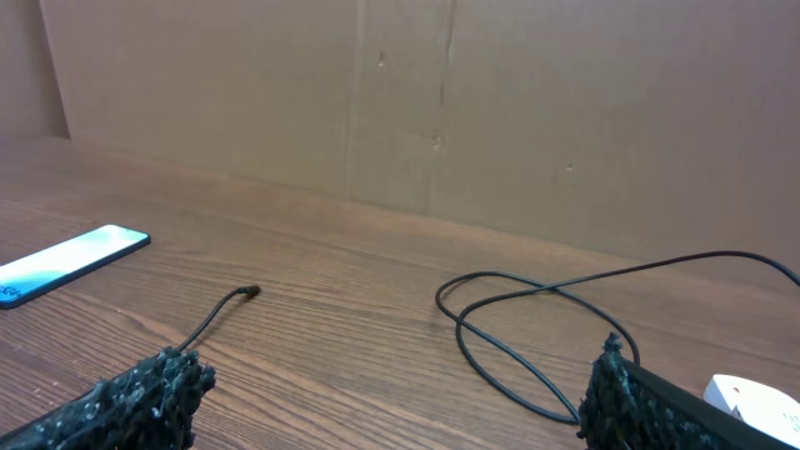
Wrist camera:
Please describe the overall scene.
A brown wood-grain surface stands before a plain beige backdrop, with a loosely looped black cable lying across it on the right. A flat, light blue rectangular object lies on the left, and part of a white object is visible at the right edge. Two dark gripper fingers with a crinkled surface extend into view from the lower corners.
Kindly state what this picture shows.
The picture shows a robot gripper's view of a wood-grain surface with a black cable, a flat light blue object and a partly visible white object.
Robot, how far forward along the gripper's axis is the point at (756, 403) from your fingertips in millimeters?
156
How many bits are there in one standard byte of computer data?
Eight bits
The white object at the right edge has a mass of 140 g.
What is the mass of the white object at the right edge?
140 g
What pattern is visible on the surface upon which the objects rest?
The surface has a brown wood-grain pattern with streaks running along it.
left or right for the point at (756, 403)
right
